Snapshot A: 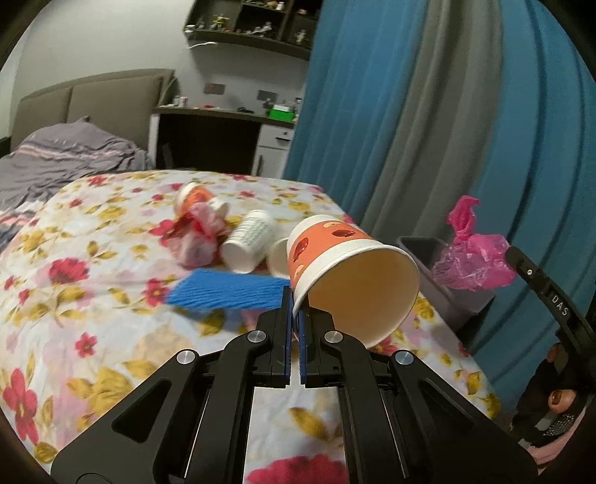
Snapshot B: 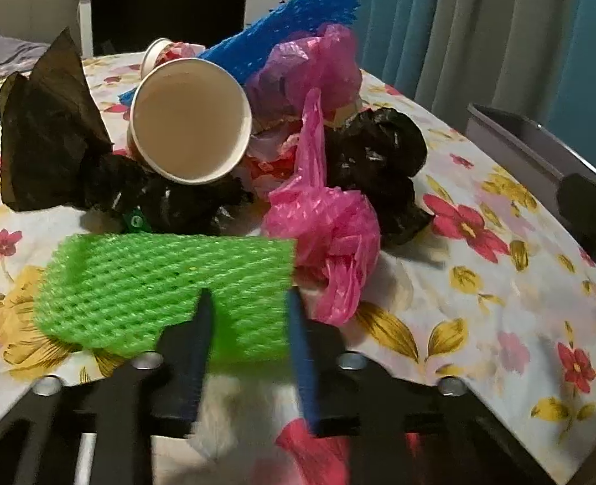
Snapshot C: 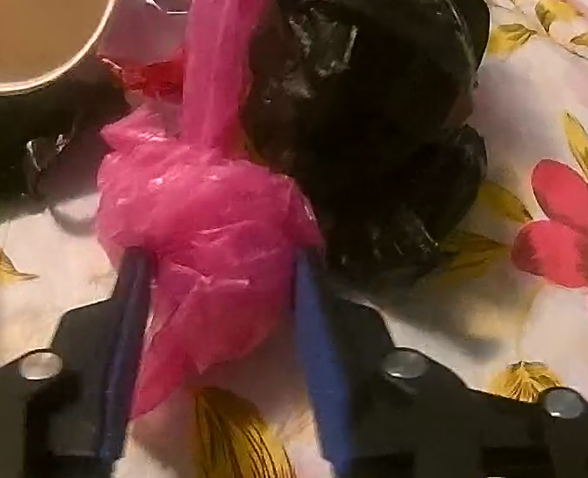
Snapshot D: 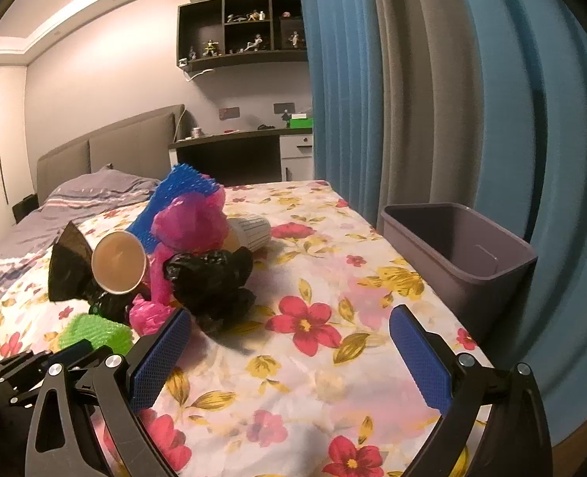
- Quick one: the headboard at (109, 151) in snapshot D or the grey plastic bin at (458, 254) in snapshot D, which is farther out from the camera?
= headboard
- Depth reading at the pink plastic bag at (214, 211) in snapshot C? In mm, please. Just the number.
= 110
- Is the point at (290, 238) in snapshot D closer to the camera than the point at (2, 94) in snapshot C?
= nope
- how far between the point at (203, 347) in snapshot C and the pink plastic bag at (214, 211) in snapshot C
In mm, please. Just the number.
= 30
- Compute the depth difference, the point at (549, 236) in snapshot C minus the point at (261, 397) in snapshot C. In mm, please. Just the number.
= 35
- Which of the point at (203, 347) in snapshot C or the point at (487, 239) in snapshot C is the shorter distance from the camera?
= point at (203, 347) in snapshot C
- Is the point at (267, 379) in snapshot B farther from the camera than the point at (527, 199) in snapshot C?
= nope
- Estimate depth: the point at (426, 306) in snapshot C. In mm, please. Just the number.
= 145
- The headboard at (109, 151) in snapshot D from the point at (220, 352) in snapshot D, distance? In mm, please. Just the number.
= 2066
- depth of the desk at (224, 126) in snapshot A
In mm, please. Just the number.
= 1333
